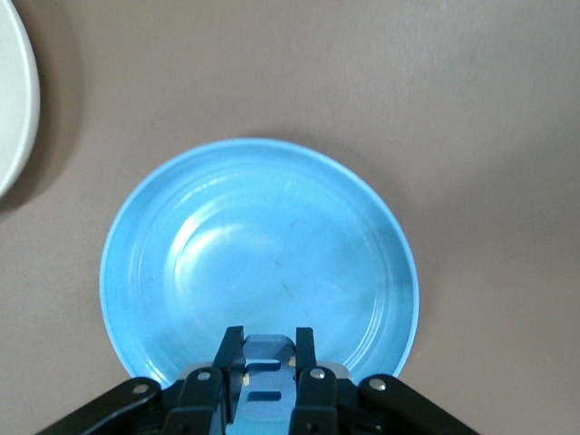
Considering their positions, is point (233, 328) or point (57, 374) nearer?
point (233, 328)

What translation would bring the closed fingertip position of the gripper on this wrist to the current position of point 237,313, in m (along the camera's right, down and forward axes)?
(-0.026, 0.004, 0.073)

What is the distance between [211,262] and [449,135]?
0.559 ft

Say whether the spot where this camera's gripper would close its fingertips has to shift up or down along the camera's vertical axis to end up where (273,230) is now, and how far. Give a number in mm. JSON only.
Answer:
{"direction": "up", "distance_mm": 52}

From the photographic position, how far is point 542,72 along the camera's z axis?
0.20m

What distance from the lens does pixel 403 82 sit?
211 millimetres

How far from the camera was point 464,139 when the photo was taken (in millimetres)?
213

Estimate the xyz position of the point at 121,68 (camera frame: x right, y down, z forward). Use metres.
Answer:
(-0.110, -0.098, 0.225)

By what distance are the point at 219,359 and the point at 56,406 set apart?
23.4 centimetres

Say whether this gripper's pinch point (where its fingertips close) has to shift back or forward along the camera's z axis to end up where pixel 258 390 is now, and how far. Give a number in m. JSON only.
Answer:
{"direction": "back", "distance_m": 0.018}

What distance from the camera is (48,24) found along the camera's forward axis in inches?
8.84

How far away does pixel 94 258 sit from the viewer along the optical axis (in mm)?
250

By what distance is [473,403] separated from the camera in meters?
0.24

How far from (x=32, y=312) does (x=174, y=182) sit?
16.1 cm

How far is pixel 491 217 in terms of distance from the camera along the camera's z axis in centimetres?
21.9

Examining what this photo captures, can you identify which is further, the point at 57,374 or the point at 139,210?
the point at 57,374

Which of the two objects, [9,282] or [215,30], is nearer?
[215,30]

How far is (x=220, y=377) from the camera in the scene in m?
0.12

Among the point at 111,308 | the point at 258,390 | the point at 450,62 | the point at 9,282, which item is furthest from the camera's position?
the point at 9,282

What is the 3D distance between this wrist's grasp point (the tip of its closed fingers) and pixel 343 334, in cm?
8.4

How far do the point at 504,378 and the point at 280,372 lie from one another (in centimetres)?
18.4

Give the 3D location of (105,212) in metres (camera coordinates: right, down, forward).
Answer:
(-0.130, -0.005, 0.243)

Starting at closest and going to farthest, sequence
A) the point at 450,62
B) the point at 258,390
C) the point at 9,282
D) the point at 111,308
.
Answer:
1. the point at 258,390
2. the point at 450,62
3. the point at 111,308
4. the point at 9,282

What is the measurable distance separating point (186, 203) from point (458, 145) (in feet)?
0.57

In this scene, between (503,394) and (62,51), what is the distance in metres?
0.37

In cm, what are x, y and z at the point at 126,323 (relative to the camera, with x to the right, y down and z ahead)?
(-11.0, 6.9, 23.2)

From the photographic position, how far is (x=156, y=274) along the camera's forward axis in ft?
0.77
